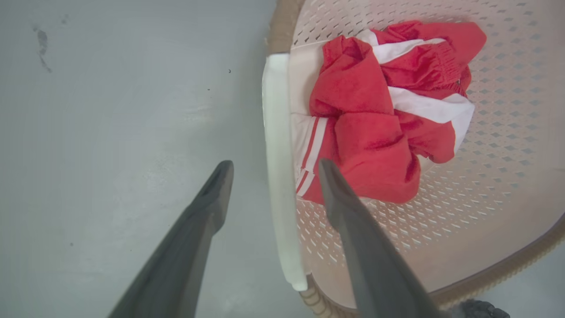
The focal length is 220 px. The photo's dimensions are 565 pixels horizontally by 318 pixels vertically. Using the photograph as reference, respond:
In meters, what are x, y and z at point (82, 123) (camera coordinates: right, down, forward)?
(-0.222, -0.033, 0.234)

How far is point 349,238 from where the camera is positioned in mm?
67

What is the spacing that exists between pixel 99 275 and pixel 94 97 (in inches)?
8.84

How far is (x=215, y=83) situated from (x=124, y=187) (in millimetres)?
165

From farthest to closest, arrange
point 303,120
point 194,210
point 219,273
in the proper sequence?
point 219,273 → point 303,120 → point 194,210

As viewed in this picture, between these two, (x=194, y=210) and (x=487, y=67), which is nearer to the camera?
(x=194, y=210)

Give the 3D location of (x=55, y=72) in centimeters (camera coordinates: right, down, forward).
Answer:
(-24.2, -8.6, 21.9)

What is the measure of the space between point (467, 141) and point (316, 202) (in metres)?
0.23

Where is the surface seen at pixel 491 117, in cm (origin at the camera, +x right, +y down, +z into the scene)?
(26.2, -4.4, 25.8)

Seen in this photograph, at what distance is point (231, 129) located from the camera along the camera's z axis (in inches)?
10.26

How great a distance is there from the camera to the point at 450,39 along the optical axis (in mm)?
224

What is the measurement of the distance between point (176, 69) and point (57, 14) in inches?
5.11

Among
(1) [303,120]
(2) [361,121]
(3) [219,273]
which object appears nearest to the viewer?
(2) [361,121]

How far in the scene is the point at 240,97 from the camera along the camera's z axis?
25.3cm

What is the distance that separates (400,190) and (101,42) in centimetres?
34.9

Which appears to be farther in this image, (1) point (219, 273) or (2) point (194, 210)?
(1) point (219, 273)

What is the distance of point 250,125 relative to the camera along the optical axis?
10.30 inches

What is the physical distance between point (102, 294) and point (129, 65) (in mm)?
295

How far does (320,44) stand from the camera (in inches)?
9.61

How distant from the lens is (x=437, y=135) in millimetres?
238

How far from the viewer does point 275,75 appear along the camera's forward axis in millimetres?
100

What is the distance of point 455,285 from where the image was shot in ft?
0.55
